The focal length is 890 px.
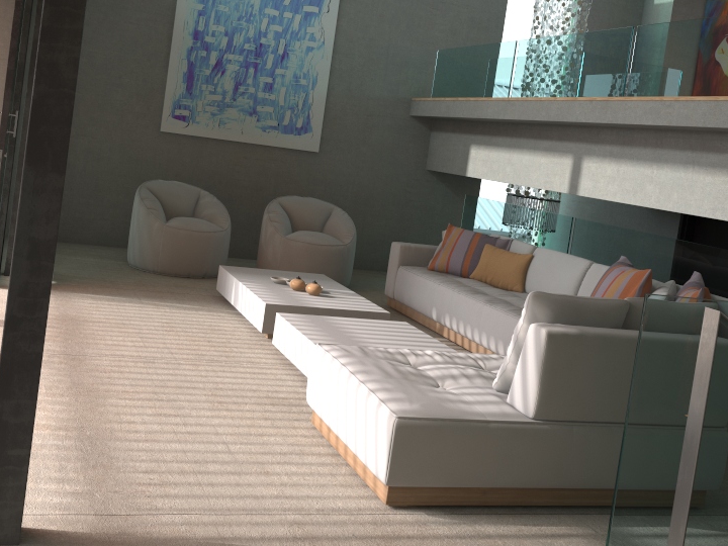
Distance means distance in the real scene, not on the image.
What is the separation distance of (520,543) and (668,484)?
58cm

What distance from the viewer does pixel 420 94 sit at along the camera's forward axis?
32.5 feet

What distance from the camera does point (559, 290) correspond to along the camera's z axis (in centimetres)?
673

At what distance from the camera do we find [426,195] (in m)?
10.1

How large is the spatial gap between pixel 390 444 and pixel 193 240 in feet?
15.4

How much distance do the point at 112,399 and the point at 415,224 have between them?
20.5 ft

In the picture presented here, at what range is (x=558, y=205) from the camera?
10.1 metres

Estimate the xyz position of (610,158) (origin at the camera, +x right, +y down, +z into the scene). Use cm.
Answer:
(192, -90, 708)

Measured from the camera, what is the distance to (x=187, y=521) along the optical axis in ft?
10.3

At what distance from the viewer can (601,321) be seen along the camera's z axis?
384 cm

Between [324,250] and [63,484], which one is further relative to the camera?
[324,250]

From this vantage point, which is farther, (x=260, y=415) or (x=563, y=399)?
(x=260, y=415)

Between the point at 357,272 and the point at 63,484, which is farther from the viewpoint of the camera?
the point at 357,272

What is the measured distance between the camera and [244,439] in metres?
4.03

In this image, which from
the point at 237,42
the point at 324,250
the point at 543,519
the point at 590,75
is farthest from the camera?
the point at 237,42

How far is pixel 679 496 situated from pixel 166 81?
275 inches

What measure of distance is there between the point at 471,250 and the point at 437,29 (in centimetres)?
345

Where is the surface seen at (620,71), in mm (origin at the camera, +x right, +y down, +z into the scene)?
(1967, -1553, 6890)

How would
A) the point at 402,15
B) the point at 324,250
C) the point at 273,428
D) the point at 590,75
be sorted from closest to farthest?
the point at 273,428
the point at 590,75
the point at 324,250
the point at 402,15

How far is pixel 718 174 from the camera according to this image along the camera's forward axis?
19.8 feet

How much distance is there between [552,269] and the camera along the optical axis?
6898 millimetres

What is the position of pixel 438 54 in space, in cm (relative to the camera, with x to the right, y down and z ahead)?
(83, -243, 982)

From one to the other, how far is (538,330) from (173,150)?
6.16 meters
